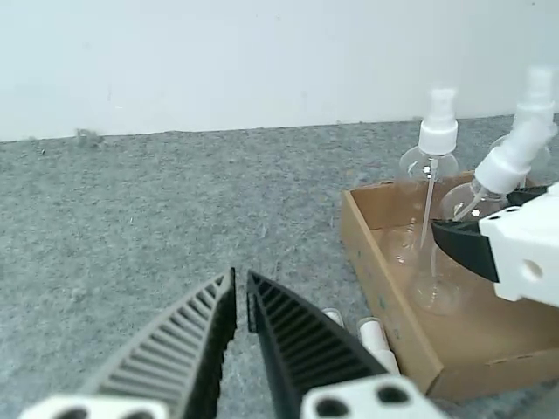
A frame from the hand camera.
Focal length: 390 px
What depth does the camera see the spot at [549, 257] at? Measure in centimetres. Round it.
Around 16 cm.
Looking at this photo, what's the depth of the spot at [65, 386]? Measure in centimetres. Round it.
Around 26 cm.
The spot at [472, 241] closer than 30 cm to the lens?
Yes.
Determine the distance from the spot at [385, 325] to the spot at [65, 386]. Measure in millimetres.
Around 217 mm.
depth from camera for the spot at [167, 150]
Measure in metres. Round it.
Around 0.47 m.
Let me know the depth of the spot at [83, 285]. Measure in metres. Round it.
Around 0.32 m.
